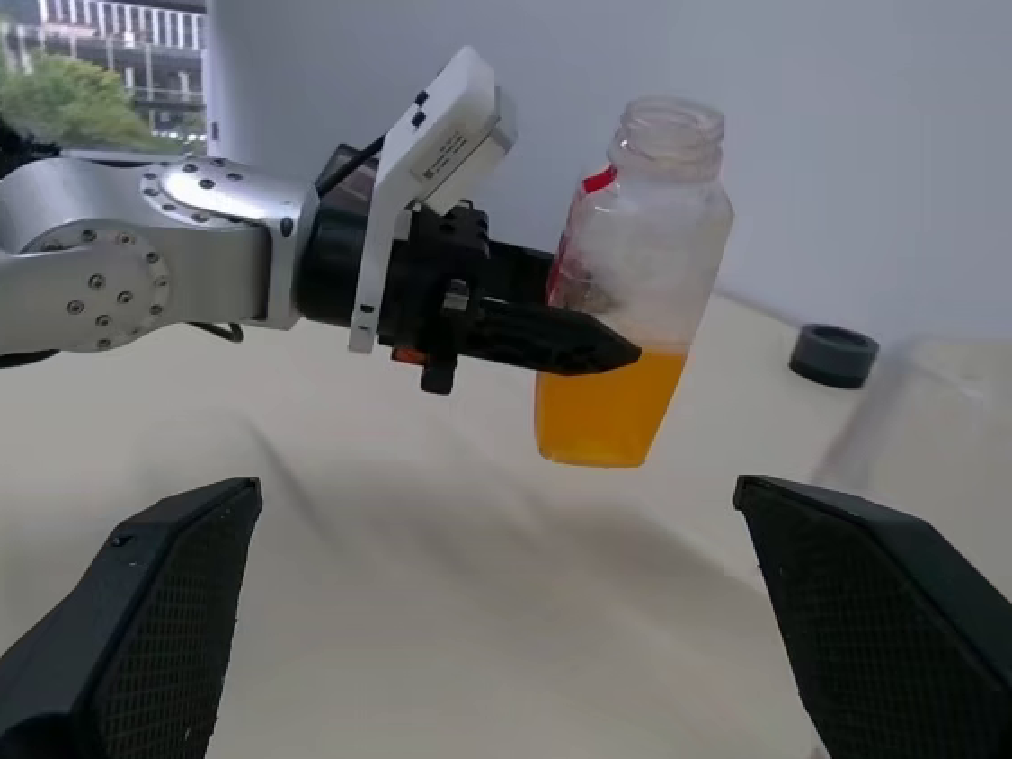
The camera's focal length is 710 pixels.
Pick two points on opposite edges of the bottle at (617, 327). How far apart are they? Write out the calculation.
Real size ≈ 16.3 cm
Opposite edges: (577, 462), (685, 102)
Apparent size = √((685 − 577)² + (462 − 102)²) = 376 px
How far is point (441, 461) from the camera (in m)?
0.419
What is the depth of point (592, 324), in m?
0.287
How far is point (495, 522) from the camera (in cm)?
37.0
